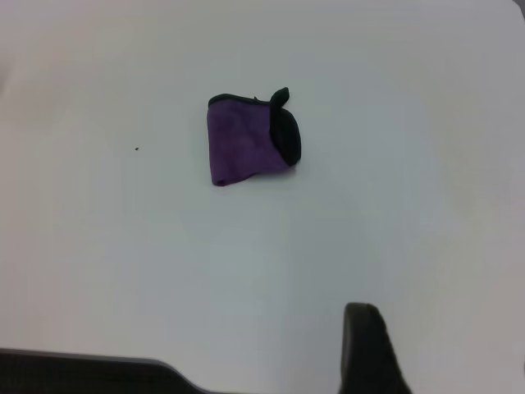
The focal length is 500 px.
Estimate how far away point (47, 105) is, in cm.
61.9
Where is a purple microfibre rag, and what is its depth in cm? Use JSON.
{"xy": [252, 133], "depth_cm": 57.5}
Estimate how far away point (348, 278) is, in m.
0.509
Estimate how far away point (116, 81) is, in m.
0.640
